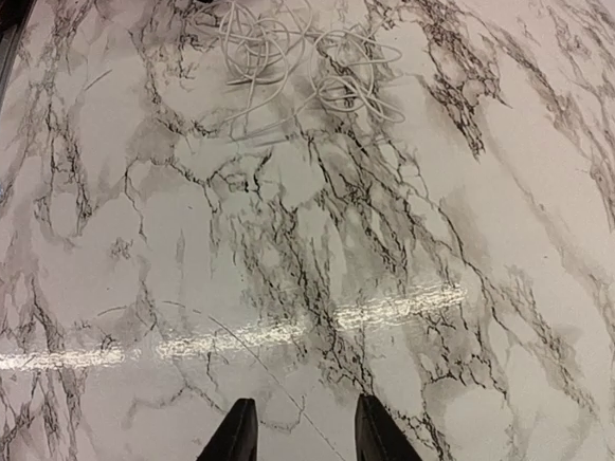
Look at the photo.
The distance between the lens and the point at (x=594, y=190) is 210 mm.
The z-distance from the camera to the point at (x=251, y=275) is 204 mm.
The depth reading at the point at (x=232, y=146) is 225 mm.
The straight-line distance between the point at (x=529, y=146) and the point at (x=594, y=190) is 63 mm.
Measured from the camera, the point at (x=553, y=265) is 198 mm away.
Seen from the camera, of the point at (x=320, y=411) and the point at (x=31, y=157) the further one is the point at (x=31, y=157).
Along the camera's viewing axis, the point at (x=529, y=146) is 220 mm out.
